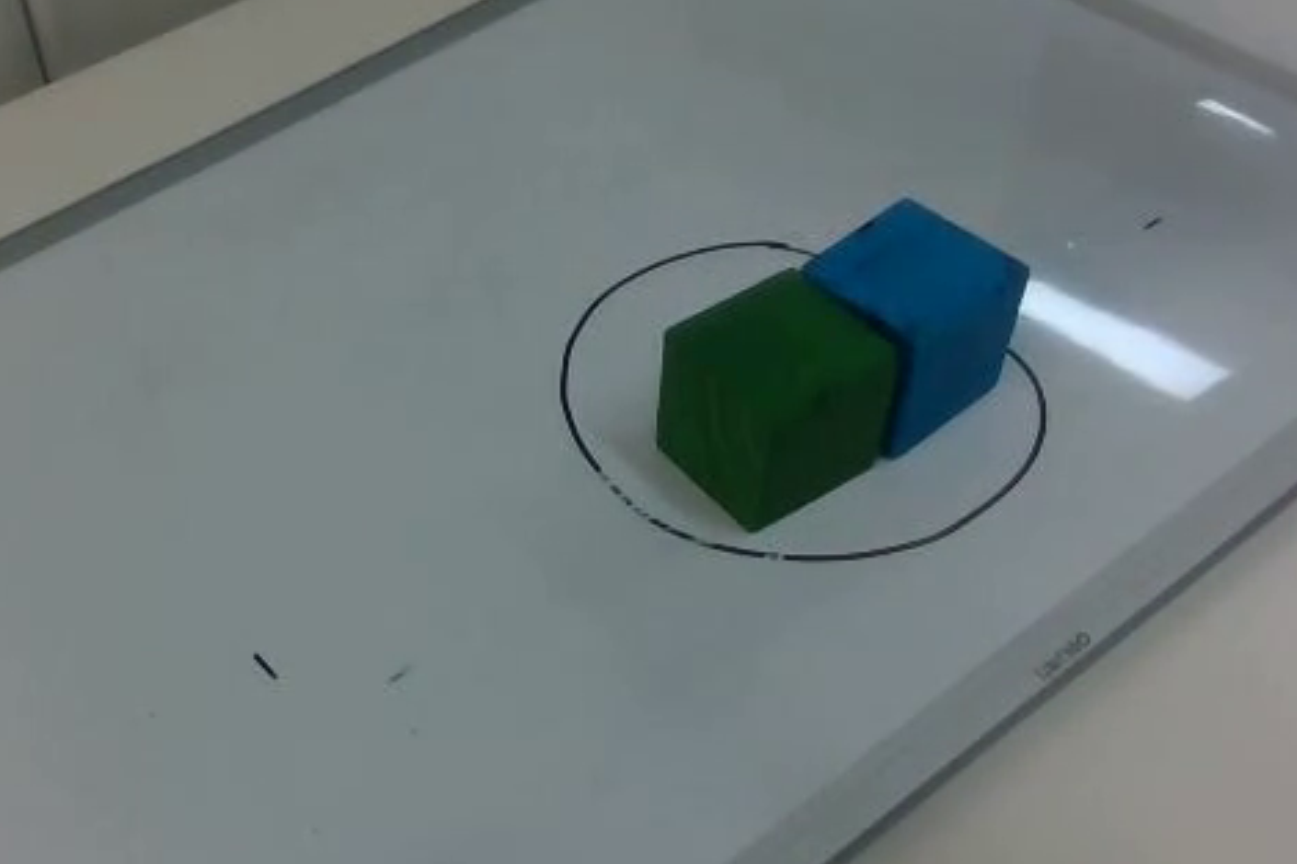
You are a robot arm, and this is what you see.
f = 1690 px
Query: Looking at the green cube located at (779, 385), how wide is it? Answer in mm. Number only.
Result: 74
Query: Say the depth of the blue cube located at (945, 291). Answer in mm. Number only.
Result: 512
